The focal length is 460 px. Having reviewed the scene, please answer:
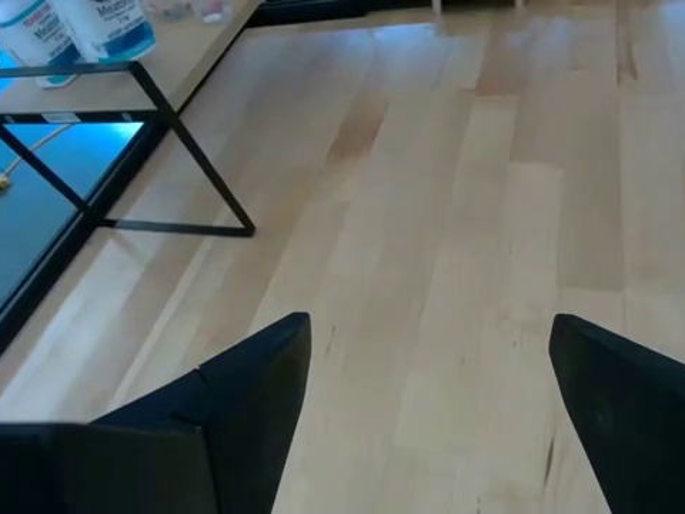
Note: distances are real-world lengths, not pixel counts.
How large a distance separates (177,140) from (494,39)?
1.336 feet

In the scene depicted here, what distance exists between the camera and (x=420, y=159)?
453 mm

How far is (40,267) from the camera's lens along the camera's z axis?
0.490 meters

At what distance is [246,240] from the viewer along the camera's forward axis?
0.455 meters

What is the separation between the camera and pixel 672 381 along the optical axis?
0.065 metres

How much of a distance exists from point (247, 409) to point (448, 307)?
11.28 inches

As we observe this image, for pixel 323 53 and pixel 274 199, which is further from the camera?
pixel 323 53

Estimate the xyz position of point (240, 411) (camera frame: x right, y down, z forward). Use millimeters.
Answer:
(-16, 24, 74)

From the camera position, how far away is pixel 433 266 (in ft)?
1.221

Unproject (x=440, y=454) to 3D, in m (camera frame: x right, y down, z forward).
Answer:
(0.062, 0.125, 0.286)

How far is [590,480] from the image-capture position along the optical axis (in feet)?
0.825

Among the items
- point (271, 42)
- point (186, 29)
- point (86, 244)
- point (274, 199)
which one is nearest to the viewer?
point (186, 29)

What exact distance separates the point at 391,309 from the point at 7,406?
33.7 centimetres

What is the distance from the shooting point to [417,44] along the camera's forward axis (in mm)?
577

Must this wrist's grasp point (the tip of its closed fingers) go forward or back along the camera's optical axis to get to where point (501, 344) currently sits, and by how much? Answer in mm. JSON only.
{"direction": "forward", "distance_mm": 208}

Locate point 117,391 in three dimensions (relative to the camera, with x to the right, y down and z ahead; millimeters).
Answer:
(-181, 110, 392)

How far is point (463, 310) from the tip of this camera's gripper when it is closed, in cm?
24.4

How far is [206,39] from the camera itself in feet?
1.302

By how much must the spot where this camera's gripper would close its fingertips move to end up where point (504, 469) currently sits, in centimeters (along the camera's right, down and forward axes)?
(7.7, 10.9, 16.1)

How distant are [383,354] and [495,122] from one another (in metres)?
0.267

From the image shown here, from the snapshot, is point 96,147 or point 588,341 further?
point 96,147

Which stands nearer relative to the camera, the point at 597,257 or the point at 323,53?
the point at 597,257

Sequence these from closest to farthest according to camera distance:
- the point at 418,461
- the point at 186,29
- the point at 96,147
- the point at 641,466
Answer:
the point at 641,466 → the point at 418,461 → the point at 186,29 → the point at 96,147

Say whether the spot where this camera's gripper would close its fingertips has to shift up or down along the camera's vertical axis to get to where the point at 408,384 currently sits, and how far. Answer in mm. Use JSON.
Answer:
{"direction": "down", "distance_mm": 69}

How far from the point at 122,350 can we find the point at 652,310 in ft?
1.386

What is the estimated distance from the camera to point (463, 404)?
0.984 ft

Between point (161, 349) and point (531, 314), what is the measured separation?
0.991 feet
